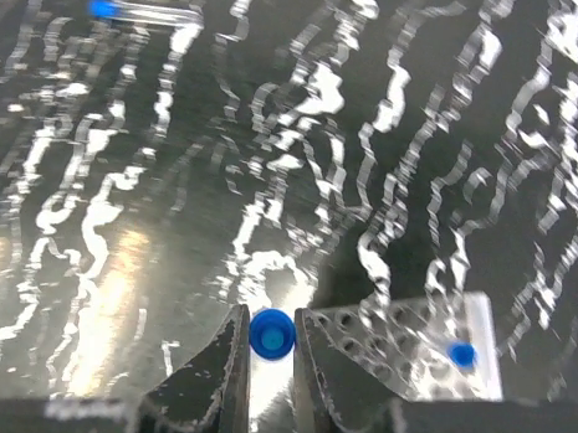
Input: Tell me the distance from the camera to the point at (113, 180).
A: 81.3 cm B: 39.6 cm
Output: B
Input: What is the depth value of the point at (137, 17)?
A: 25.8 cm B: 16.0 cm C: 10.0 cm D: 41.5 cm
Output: D
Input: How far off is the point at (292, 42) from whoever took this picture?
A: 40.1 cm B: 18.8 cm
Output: A
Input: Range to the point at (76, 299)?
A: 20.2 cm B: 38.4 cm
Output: B
